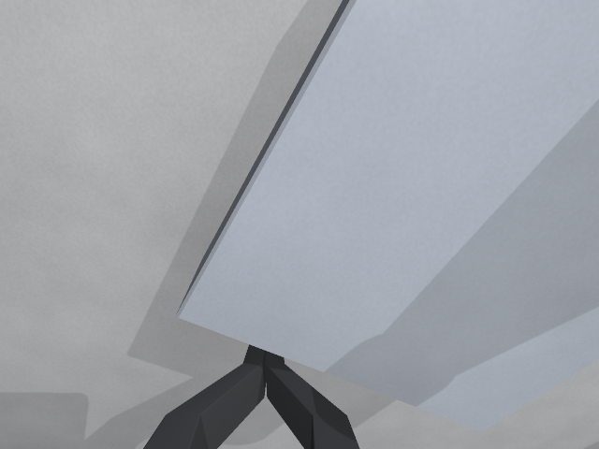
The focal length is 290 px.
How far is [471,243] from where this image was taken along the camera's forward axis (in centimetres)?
6.2

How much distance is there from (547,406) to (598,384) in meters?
0.023

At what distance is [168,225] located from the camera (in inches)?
3.45

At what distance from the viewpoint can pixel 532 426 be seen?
5.76 inches

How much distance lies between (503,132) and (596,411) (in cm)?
17.6

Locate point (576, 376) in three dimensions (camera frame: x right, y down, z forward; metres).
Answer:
(0.121, 0.067, 0.128)

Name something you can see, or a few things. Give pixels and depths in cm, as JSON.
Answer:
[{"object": "box", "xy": [426, 208], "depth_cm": 5.8}]

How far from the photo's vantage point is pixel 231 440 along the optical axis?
147 millimetres

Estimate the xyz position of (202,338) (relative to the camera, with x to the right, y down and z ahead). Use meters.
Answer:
(-0.037, 0.043, 0.111)

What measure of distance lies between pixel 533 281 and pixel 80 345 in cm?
14.9

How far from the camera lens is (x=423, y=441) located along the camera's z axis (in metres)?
0.151

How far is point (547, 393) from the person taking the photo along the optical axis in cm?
13.3

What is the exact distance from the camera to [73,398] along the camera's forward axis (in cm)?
12.8

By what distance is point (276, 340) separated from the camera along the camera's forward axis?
75 mm
